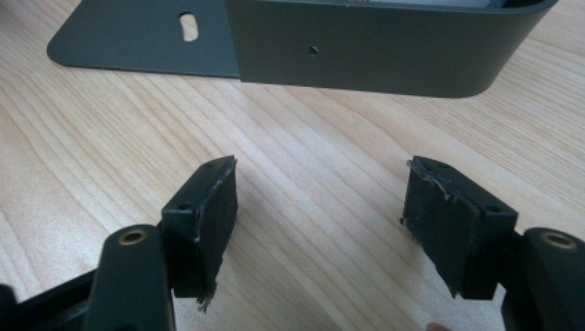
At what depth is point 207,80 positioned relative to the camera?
0.458ft

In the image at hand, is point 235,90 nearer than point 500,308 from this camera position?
No

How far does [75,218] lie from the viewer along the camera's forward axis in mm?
107

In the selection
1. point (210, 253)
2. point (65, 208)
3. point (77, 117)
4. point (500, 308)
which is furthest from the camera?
point (77, 117)

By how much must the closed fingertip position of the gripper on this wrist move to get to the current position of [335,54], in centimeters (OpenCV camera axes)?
(0.9, -5.1, 0.8)

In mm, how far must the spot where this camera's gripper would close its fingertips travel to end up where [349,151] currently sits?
20

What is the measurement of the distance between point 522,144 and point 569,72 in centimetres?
5.4

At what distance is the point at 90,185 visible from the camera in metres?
0.11

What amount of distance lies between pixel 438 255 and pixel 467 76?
83 mm

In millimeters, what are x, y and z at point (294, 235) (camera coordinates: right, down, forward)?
(1, 24, 104)

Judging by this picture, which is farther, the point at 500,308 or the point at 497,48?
the point at 497,48

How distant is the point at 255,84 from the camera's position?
0.14 meters

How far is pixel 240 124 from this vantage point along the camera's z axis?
12.7cm

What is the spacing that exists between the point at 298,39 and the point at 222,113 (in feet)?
0.14

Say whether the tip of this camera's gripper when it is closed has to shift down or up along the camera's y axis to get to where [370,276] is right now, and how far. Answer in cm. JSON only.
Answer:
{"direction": "down", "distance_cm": 2.9}

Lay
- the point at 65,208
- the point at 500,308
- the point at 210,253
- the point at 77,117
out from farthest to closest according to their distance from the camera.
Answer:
the point at 77,117
the point at 65,208
the point at 500,308
the point at 210,253

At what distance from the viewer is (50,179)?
0.377ft

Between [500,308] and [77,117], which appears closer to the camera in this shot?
[500,308]

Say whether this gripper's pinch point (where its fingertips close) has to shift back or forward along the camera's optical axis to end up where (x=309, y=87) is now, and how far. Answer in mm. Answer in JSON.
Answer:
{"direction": "forward", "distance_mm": 24}

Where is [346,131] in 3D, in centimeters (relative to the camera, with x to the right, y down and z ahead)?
(2.3, -1.4, 12.5)

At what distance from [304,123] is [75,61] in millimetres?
116

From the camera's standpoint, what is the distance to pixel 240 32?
0.12 meters

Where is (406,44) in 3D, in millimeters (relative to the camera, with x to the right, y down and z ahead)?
(43, -45, 112)

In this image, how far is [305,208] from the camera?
0.11 meters

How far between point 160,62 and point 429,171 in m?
0.13

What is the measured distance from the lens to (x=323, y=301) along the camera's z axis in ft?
0.31

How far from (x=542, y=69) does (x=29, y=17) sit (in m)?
0.27
